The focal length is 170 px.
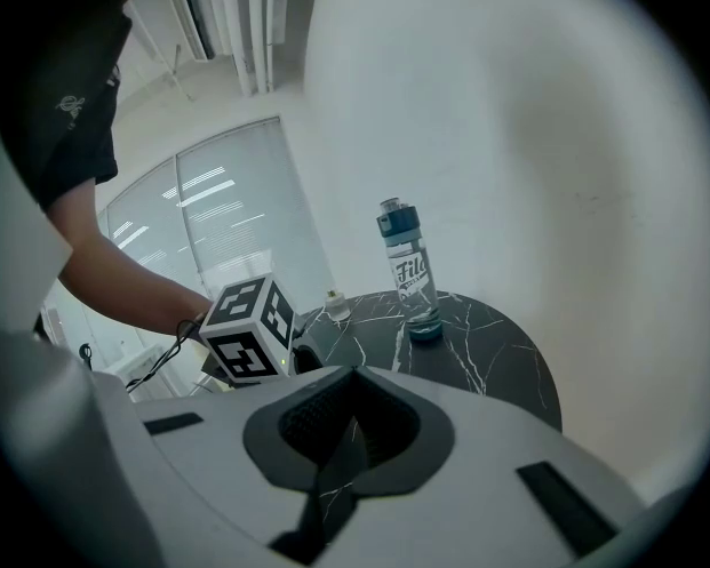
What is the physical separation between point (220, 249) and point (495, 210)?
5.719 feet

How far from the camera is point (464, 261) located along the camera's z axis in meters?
0.450

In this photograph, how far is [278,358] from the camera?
0.142 meters

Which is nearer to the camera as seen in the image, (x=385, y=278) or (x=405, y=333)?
(x=405, y=333)

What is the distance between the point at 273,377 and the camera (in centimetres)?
14.5

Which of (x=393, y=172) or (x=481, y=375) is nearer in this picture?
(x=481, y=375)

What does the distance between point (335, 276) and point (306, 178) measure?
34.78 inches

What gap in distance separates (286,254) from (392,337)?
129.1 centimetres

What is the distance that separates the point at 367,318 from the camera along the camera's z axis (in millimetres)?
489

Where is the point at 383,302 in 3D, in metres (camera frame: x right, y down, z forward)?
(0.095, 0.061, 0.569)

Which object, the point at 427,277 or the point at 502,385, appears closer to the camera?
the point at 502,385

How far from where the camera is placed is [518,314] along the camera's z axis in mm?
331

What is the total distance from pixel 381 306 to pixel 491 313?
1.015 ft

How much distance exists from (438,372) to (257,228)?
5.097ft

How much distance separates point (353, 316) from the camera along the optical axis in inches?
21.28

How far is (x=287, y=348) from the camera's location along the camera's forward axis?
164mm

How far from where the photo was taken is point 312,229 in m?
1.430

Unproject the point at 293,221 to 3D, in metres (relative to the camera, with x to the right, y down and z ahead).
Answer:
(-0.526, -0.534, 1.377)

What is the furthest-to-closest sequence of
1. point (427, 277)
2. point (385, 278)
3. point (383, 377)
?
point (385, 278) → point (427, 277) → point (383, 377)

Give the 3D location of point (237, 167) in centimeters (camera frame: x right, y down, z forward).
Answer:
(-103.4, -101.6, 116.8)

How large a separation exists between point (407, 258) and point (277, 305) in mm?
202

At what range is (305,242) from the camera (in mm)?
1432

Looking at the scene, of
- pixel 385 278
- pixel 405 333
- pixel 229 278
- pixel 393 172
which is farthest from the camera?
pixel 229 278
